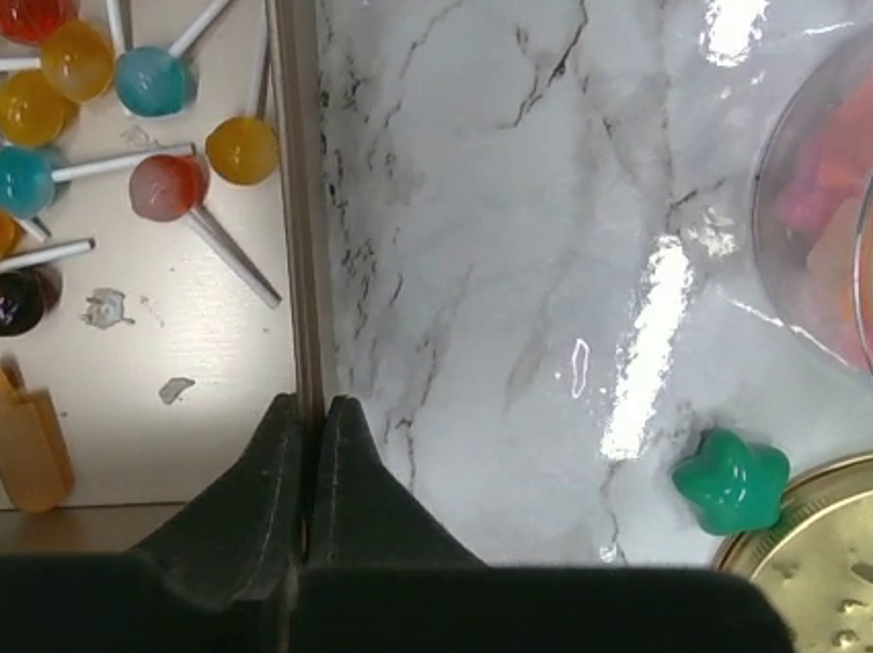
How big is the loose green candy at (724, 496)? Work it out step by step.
Real size ≈ 2.3 cm
Opposite edges: (710, 535), (746, 441)
Apparent size = sqrt((746 - 710)^2 + (535 - 441)^2) = 101 px
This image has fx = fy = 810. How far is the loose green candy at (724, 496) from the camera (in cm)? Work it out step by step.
Distance = focal length * real size / apparent size = 810 * 2.3 / 101 = 18.4 cm
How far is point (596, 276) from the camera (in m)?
0.176
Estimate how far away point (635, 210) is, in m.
0.171
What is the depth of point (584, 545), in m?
0.192
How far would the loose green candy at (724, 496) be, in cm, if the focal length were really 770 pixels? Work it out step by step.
Distance = focal length * real size / apparent size = 770 * 2.3 / 101 = 17.5 cm
